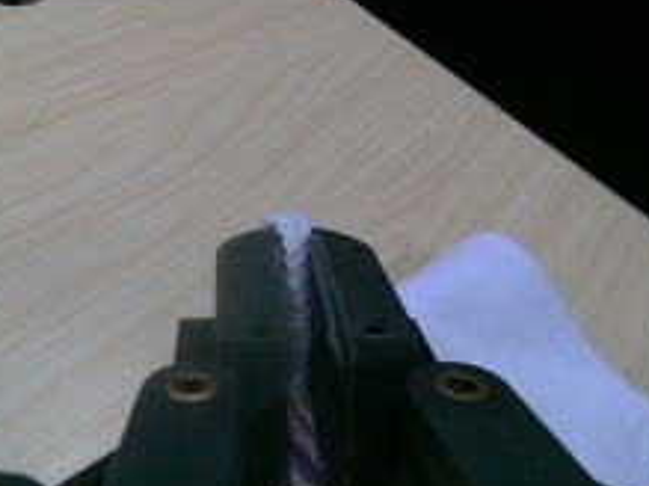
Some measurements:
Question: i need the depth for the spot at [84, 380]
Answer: 23.2 cm

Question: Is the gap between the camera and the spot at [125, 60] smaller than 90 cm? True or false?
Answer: true

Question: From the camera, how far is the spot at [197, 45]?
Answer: 40.0 cm

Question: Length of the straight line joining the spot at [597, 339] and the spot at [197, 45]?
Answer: 29.0 cm

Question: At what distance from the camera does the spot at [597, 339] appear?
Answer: 37.6 cm

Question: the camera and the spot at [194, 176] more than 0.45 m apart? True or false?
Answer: false

